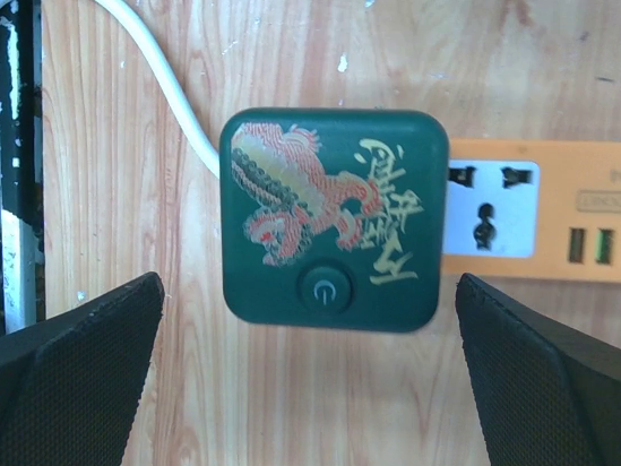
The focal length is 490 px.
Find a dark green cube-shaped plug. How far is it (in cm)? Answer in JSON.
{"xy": [333, 172], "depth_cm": 11.6}
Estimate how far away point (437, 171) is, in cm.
11.5
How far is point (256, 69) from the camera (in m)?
0.206
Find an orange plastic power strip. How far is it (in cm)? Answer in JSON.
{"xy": [569, 209], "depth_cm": 16.9}
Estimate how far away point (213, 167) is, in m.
0.211
